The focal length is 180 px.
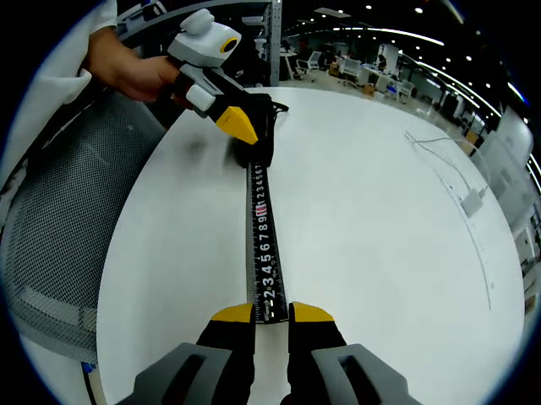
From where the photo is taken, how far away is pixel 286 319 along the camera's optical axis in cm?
10.6

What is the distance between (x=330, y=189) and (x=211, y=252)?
15.0 cm

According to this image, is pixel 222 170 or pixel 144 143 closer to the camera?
pixel 222 170

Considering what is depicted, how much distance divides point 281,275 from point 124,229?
19.8 centimetres

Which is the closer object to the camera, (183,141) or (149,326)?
(149,326)

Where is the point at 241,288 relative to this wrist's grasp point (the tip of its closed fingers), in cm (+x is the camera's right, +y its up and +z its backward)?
(-3.0, 0.0, -1.2)

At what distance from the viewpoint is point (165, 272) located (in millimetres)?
141

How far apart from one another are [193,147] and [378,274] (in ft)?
1.05

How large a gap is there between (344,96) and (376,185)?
0.47m

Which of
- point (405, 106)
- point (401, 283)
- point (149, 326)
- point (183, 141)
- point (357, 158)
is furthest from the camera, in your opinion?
point (405, 106)

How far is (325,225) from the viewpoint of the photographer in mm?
174

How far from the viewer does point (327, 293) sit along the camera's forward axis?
136mm

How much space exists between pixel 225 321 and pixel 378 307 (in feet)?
0.43

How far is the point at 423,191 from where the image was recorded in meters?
0.21

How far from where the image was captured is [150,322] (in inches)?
4.40

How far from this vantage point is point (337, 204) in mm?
191

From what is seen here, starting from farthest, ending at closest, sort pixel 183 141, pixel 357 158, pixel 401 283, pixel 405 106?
pixel 405 106 > pixel 183 141 > pixel 357 158 > pixel 401 283

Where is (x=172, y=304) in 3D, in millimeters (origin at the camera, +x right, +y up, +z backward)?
(-88, -79, -125)

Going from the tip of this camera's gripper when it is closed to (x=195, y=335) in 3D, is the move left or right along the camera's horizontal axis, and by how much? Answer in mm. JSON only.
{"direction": "left", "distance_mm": 67}

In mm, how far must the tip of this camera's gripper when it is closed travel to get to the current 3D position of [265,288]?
14

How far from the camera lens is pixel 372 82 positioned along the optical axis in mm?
2838

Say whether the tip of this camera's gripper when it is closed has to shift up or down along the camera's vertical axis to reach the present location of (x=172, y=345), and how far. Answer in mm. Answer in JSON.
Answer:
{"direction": "down", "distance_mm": 50}

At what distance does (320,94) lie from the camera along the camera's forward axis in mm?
475

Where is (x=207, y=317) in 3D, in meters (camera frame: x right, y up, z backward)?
(-0.053, -0.085, -0.122)

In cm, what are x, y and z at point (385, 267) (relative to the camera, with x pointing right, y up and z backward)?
(11.0, -5.3, -14.6)

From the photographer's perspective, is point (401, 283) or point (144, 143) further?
point (144, 143)

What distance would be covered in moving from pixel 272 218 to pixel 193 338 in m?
0.13
